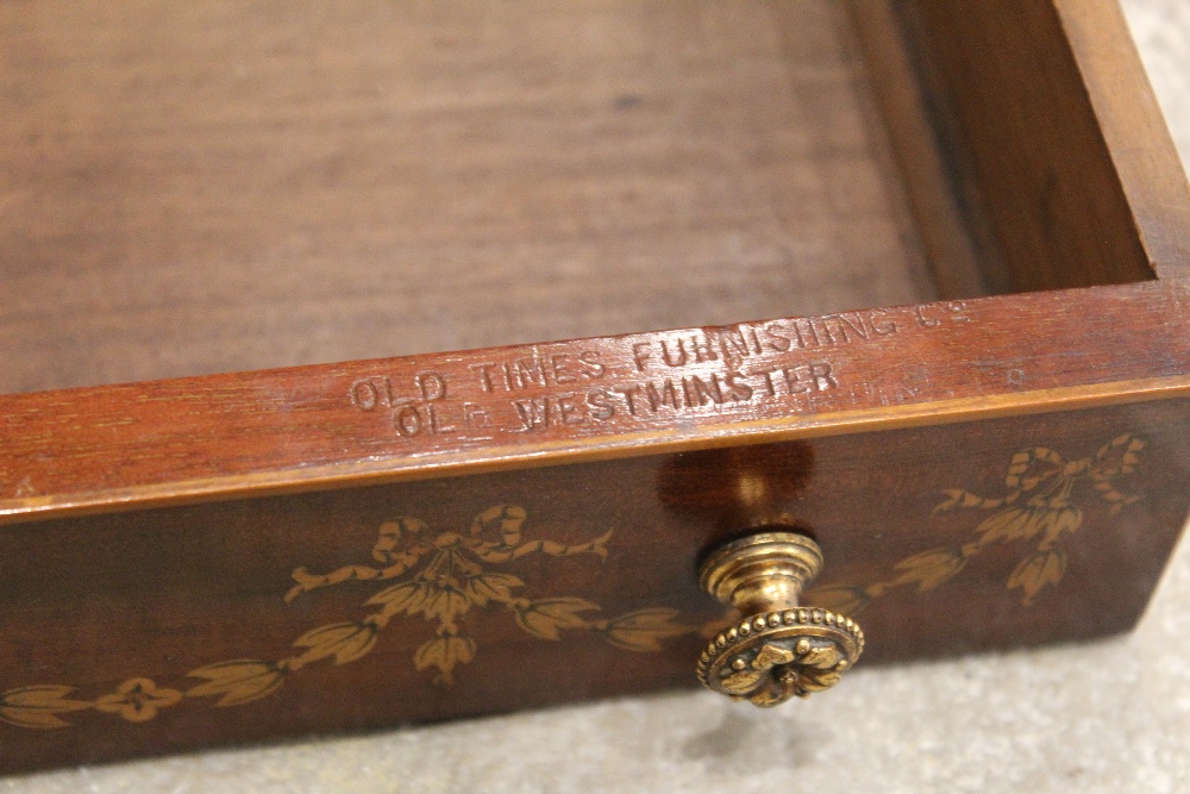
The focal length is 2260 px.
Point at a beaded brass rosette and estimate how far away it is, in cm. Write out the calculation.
Position in the image: (781, 655)
Edge pixels: (697, 673), (863, 637)
Size in the image = sqrt((863 - 697)^2 + (673 - 637)^2) = 170 px
Physical size: about 2.5 cm
Depth = focal length * physical size / size in the image = 2260 * 2.5 / 170 = 33.2 cm
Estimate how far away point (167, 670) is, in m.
0.342
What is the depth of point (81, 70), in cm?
43.9
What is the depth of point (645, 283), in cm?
41.6
